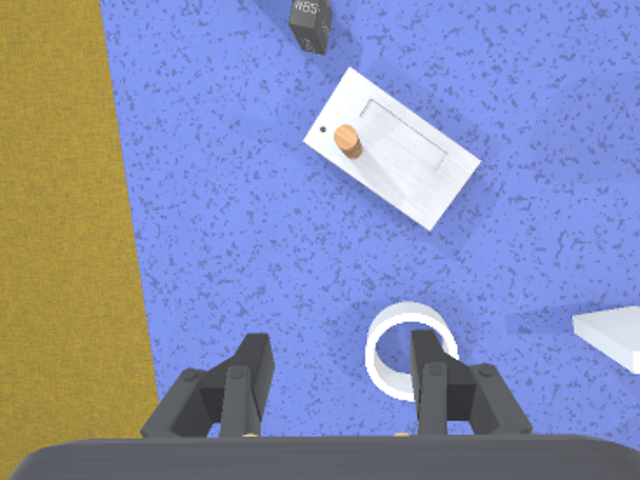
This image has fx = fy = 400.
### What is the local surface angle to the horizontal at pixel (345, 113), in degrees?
0 degrees

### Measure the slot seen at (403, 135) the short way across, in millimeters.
19 mm

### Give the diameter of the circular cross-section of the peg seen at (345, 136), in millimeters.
18 mm

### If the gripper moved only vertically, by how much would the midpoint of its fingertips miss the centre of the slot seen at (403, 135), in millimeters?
117 mm

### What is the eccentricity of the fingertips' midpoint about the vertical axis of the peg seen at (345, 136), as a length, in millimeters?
103 mm

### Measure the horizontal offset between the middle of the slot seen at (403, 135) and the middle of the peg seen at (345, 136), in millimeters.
47 mm

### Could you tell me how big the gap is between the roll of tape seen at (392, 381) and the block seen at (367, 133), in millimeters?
81 mm

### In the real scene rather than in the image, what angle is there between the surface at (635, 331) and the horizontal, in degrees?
90 degrees

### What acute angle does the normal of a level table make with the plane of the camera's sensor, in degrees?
79 degrees

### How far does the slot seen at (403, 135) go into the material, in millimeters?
3 mm

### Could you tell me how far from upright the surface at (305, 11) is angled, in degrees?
90 degrees

